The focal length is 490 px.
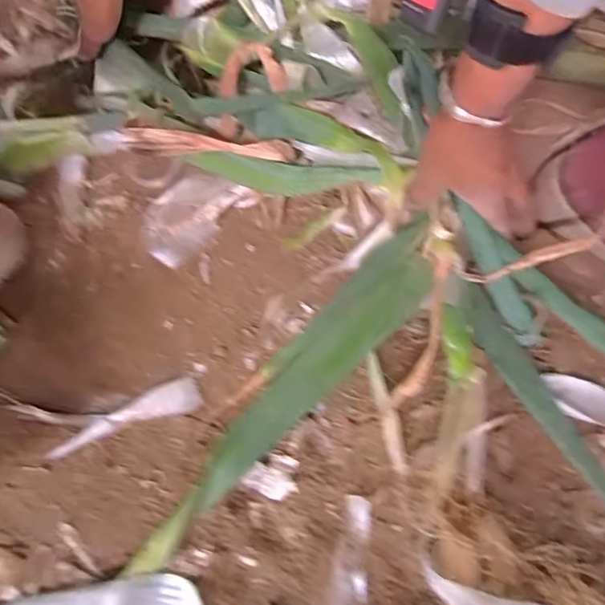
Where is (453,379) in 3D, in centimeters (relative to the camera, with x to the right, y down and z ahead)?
(11.7, 5.9, 37.7)

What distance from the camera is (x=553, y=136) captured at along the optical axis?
0.47 m

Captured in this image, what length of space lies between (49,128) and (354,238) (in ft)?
1.00

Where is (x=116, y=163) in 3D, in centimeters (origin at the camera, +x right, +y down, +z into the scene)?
(-17.2, -12.9, 45.2)

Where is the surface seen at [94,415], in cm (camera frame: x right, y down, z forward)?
(-16.5, 9.0, 38.8)

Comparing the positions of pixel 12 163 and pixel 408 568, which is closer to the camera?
pixel 408 568

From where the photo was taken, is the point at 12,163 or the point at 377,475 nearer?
the point at 377,475

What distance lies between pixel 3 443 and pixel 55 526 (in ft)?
0.26

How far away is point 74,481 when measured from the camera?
377 millimetres

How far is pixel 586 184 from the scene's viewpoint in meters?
0.40

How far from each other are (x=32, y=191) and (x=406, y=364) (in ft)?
1.22

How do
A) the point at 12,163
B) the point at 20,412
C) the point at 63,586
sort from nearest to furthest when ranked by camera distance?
the point at 63,586 < the point at 20,412 < the point at 12,163

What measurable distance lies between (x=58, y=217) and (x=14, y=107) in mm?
121

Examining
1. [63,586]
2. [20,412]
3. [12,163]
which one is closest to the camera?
[63,586]

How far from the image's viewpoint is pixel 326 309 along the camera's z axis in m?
0.40

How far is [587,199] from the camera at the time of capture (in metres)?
0.40

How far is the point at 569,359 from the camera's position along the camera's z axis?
0.39 meters

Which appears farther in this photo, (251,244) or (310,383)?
(251,244)

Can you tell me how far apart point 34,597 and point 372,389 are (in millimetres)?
285

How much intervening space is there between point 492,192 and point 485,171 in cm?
1.8

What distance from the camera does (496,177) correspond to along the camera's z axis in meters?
0.36

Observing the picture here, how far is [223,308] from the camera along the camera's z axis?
41.5 centimetres

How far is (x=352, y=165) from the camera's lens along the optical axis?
1.262ft
